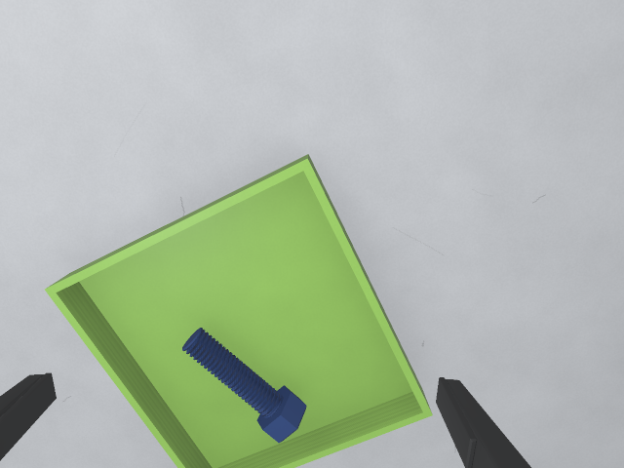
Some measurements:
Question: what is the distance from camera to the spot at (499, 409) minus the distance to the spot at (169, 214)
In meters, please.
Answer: 0.026 m.

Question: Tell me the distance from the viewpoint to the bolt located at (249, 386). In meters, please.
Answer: 0.163 m.

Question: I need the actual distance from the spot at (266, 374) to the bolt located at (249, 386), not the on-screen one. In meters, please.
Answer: 0.016 m.

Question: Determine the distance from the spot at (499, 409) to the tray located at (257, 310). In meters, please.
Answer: 0.124 m.

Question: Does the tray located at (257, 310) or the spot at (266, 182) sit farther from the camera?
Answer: The tray located at (257, 310).

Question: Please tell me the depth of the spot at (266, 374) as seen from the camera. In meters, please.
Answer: 0.177 m.

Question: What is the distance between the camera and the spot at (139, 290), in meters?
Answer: 0.166 m.

